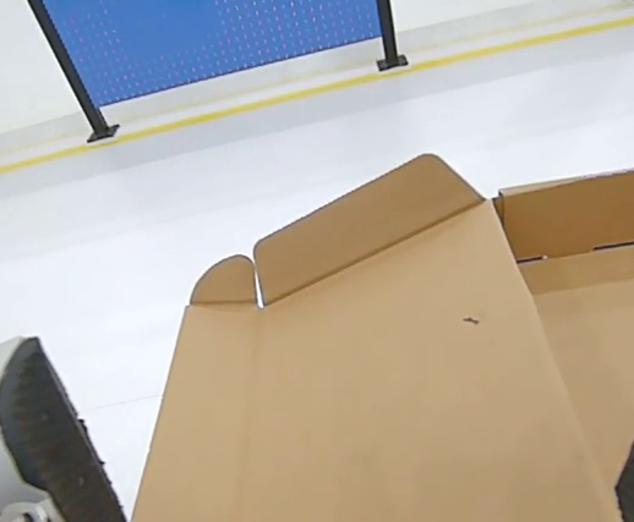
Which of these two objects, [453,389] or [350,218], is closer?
[453,389]

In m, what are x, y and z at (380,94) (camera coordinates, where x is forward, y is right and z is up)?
(2.685, 0.278, 0.720)

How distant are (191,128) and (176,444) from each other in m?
2.704

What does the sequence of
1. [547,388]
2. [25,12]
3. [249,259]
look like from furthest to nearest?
[25,12] > [249,259] > [547,388]

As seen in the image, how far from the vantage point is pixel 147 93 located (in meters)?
3.266

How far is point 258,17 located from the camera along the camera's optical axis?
3.007m

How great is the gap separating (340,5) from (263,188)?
1.186 meters

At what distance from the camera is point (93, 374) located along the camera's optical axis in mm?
1648

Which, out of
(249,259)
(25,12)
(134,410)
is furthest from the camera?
(25,12)

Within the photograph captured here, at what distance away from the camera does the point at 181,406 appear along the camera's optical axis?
0.409m

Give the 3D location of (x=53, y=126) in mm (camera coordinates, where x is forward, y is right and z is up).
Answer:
(3343, -1421, 718)

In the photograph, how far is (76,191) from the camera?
8.823 feet

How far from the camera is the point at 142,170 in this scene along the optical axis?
8.837 feet

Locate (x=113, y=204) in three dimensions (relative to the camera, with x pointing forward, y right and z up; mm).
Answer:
(2489, -831, 225)

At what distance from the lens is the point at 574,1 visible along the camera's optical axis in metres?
2.902

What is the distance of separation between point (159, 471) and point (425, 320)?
7.74 inches

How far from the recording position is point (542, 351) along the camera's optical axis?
306mm

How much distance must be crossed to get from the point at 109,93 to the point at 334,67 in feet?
3.930

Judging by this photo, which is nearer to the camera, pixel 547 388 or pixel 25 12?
pixel 547 388

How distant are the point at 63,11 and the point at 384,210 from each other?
122.39 inches

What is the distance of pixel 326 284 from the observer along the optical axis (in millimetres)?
456

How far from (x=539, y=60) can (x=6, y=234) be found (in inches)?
92.36

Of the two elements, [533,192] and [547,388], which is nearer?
[547,388]
